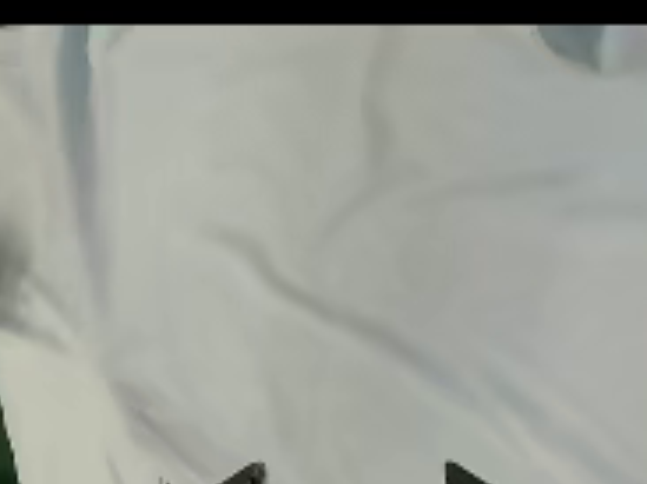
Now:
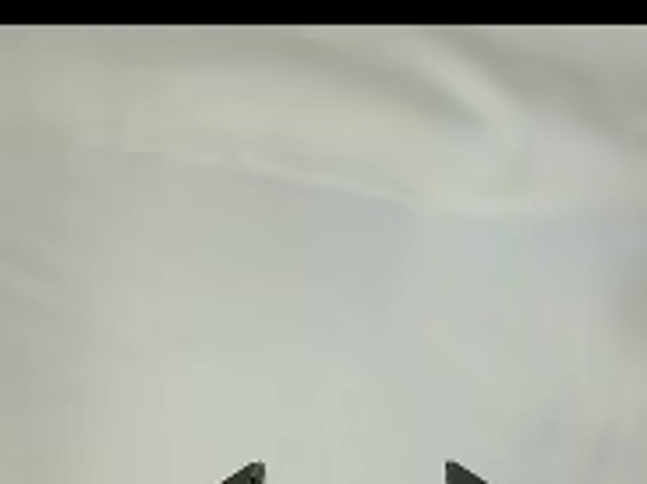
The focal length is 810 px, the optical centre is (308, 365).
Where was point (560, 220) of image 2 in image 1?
out of view
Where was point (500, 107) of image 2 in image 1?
out of view
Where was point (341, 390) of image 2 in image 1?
out of view
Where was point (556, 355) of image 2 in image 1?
out of view
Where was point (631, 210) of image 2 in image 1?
out of view
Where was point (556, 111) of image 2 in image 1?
out of view
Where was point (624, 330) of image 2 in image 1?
out of view
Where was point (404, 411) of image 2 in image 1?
out of view
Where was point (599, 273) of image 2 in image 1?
out of view
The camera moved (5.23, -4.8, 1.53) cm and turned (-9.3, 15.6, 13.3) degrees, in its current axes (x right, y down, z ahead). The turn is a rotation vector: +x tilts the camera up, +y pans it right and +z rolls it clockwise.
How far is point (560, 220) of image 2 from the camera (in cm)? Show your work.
Same point in image 1: out of view, so can't triangulate
Depth by eye ≈ 25.6 cm
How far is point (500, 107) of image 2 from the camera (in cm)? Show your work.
Same point in image 1: out of view, so can't triangulate
Depth by eye ≈ 24.9 cm
